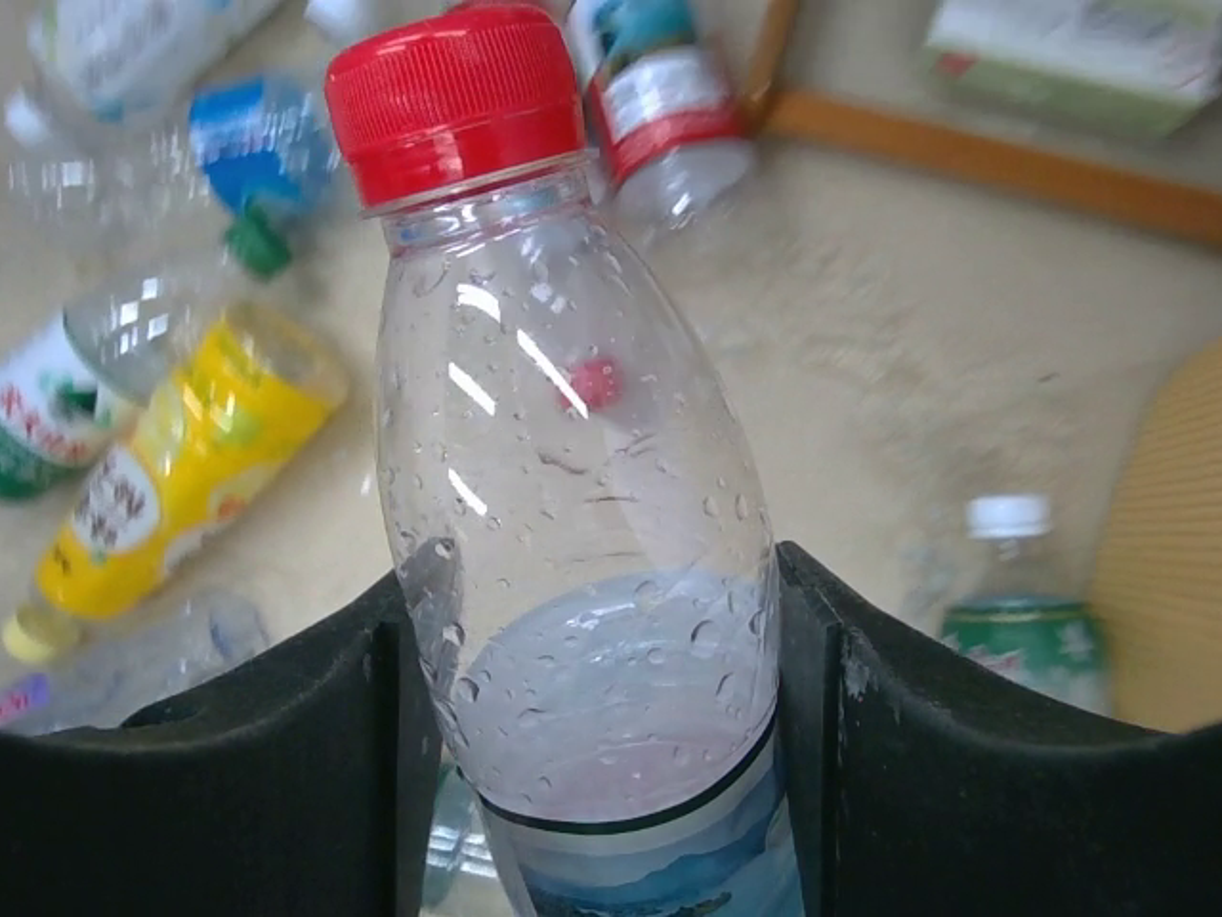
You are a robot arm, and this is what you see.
Input: Camera's view: is rightward or leftward the way to push the white-labelled bottle at (37, 419) so it ends up touching the yellow bottle at (245, 402)?
Output: Rightward
Input: Which side should I shove the yellow bottle at (245, 402) from, right or left, so it slides out of the frame across the closer side edge?
Output: Right
